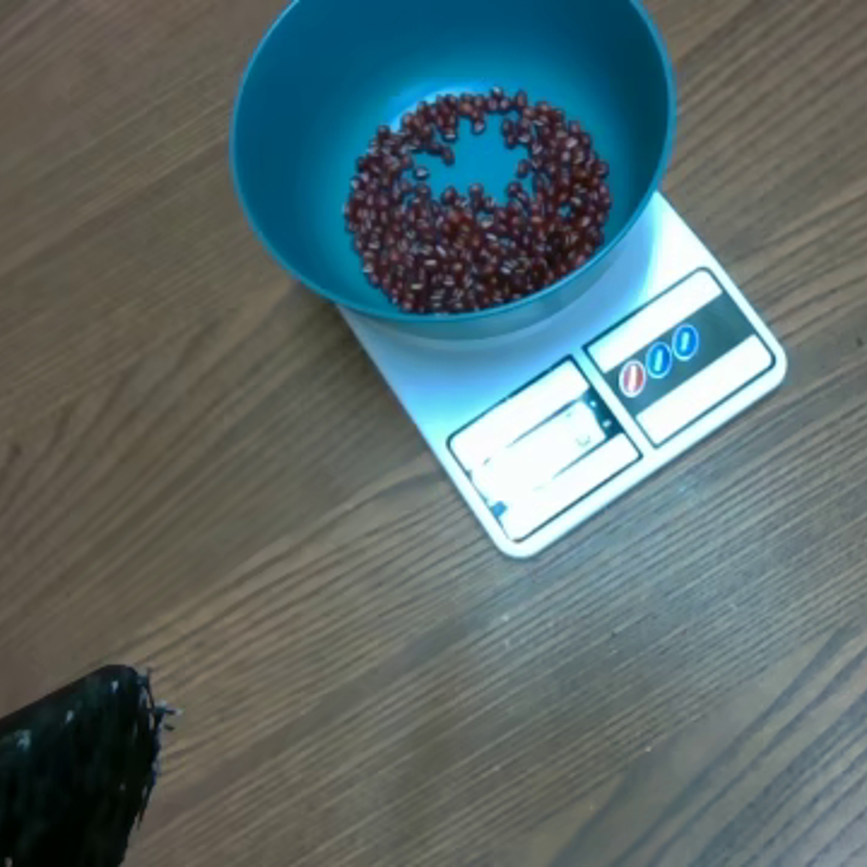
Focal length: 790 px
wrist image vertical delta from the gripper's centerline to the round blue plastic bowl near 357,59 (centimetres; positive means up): 7.0
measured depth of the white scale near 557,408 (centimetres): 34.6
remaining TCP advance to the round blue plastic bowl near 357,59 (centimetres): 30.6
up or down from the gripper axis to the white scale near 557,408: down
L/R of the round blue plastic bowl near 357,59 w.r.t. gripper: left
